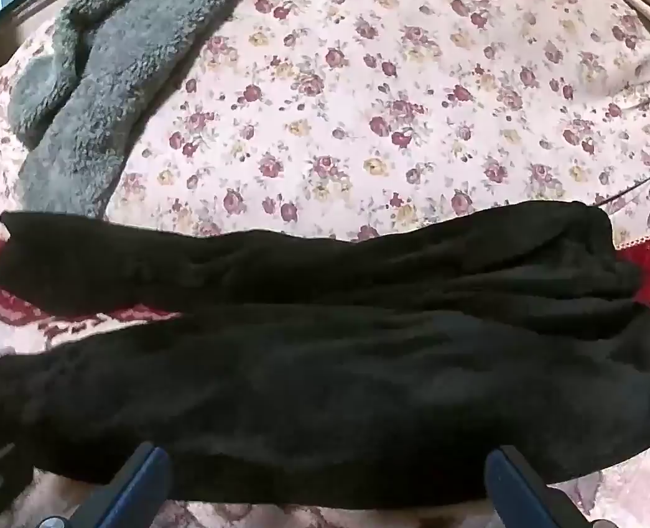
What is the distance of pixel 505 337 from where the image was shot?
272 millimetres

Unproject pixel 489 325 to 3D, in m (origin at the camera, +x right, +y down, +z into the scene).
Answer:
(0.134, 0.046, 0.288)

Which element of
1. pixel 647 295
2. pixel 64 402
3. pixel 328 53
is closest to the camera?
pixel 64 402

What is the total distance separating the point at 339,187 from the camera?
1.386ft

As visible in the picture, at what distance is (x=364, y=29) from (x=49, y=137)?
1.448 feet

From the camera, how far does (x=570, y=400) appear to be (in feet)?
0.63

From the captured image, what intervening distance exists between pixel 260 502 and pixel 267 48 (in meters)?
0.48

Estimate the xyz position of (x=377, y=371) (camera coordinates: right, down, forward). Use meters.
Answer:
(0.036, 0.073, 0.253)

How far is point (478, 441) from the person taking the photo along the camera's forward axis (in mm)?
182

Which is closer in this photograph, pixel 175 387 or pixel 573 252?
pixel 175 387

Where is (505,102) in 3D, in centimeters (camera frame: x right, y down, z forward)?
(22.2, -21.3, 41.6)

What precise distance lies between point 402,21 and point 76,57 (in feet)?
1.45

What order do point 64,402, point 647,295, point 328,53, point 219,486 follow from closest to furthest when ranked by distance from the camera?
point 219,486, point 64,402, point 647,295, point 328,53

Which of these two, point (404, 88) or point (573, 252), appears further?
point (404, 88)

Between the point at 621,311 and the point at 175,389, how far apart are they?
1.185ft

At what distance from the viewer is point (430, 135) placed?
420mm

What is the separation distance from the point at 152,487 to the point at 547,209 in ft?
1.32

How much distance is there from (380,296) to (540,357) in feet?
0.48

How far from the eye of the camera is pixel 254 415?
22.0cm

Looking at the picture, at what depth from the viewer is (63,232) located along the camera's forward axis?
409mm

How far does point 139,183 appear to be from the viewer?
45.5 centimetres

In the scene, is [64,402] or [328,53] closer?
[64,402]

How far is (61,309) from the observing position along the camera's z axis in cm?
41.8
